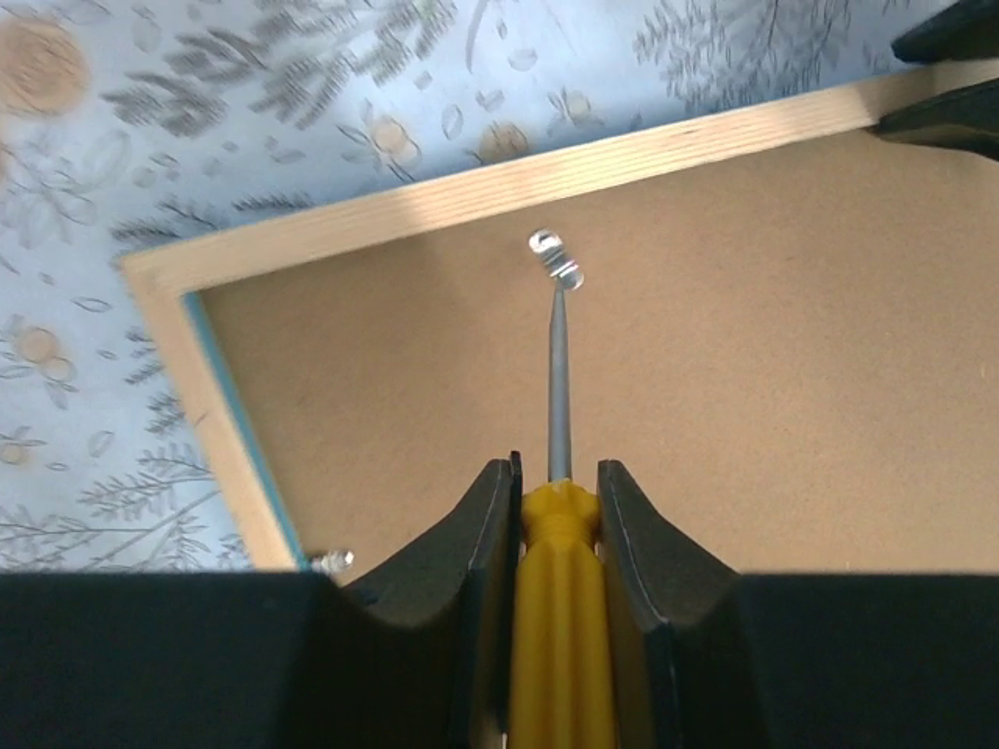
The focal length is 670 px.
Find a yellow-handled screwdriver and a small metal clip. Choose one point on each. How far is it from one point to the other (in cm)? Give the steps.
Yellow-handled screwdriver: pixel (561, 695), depth ~ 8.7 cm
Small metal clip: pixel (547, 245), depth ~ 23.3 cm
Gap in the image plane ~ 8.8 cm
Depth gap = 23.3 - 8.7 = 14.6 cm
Distance = sqrt(gap in the image plane**2 + depth gap**2) = sqrt(8.8**2 + 14.6**2) = 17.0 cm
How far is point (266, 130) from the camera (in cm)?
21.6
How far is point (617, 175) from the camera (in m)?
0.224
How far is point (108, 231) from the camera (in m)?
0.218
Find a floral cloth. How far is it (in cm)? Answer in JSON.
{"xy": [128, 125], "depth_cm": 21.0}
